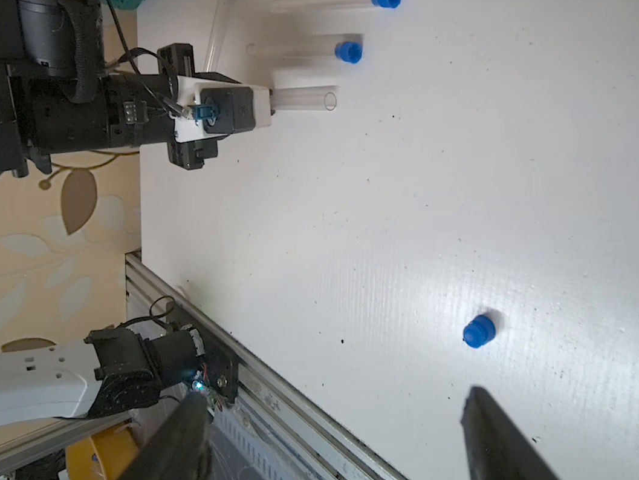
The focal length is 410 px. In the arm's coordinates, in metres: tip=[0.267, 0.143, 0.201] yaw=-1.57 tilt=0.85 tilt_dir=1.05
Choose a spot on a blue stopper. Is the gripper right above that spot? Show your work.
Blue stopper: at (480, 331)
Spot straight below the gripper: (568, 259)
Gap right in the picture ≈ -0.046 m
Gap up in the picture ≈ -0.051 m
Picture right, in the arm's axes = (cos(yaw), sin(yaw)) = (cos(-1.57), sin(-1.57)) = (0.001, -1.000)
Picture up, in the arm's axes = (-sin(yaw), cos(yaw)) = (1.000, 0.001)
Move = gap right × picture right + gap up × picture up = -0.046 × (0.001, -1.000) + (-0.051) × (1.000, 0.001) = (-0.051, 0.046) m
Goal = tip + move = (0.267, 0.143) + (-0.051, 0.046) = (0.216, 0.189) m
Distance to move = √((-0.051)² + 0.046²) = 0.069 m
Lined up (within 0.02 m)? 0.069 ≥ 0.02, so no
